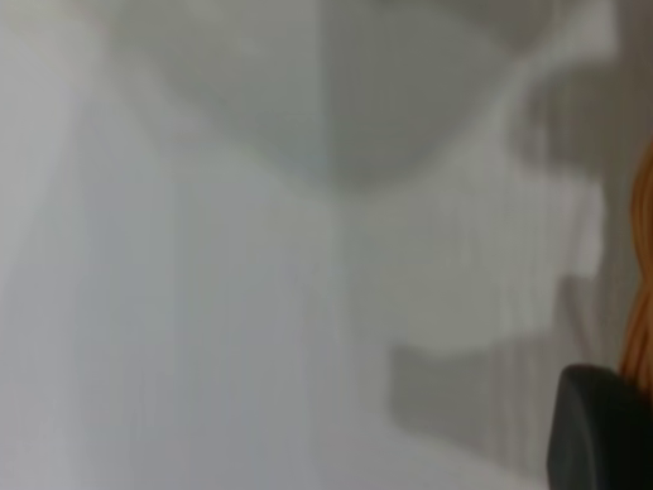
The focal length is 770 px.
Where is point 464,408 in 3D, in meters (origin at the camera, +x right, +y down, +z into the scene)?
(0.040, 0.047, 0.222)

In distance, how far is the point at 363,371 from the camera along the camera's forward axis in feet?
0.757

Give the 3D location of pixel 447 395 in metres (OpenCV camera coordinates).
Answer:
(0.035, 0.044, 0.223)

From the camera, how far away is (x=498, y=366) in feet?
0.710

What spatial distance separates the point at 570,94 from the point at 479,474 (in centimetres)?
10.9

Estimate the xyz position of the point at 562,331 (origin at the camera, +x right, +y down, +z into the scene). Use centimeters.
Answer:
(6.4, 2.3, 20.9)

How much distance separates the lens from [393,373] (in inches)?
8.95

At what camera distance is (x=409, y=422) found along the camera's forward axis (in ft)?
0.748

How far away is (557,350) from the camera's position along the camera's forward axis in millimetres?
210

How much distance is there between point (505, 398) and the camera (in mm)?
217

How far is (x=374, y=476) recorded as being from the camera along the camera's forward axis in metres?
0.234

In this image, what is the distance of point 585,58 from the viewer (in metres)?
0.198

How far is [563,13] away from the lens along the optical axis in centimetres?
19.8
